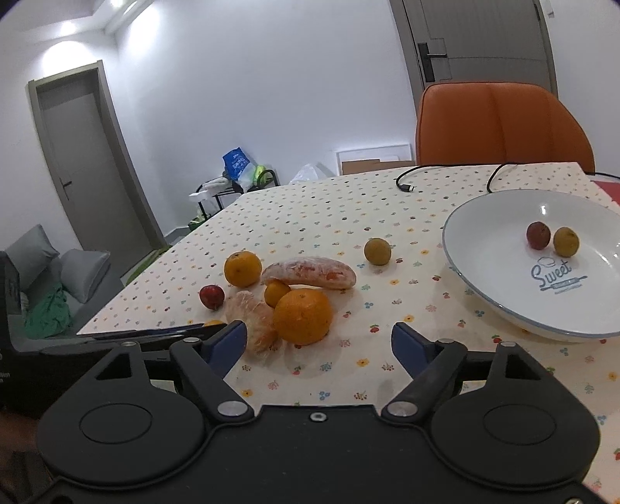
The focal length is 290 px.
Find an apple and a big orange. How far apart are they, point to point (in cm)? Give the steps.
Apple: at (212, 296), depth ~ 26.7 cm
Big orange: at (303, 316), depth ~ 19.4 cm
Difference in the image plane ~ 9.3 cm
Depth difference = 26.7 - 19.4 = 7.3 cm
Distance = sqrt(difference in the image plane**2 + depth difference**2) = sqrt(9.3**2 + 7.3**2) = 11.8 cm
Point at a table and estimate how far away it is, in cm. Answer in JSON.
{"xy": [387, 217], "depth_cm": 34.8}
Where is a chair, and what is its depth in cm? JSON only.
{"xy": [499, 124], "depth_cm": 53.4}
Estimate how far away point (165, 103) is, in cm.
192.3
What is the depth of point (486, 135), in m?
0.537
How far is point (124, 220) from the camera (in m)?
2.304
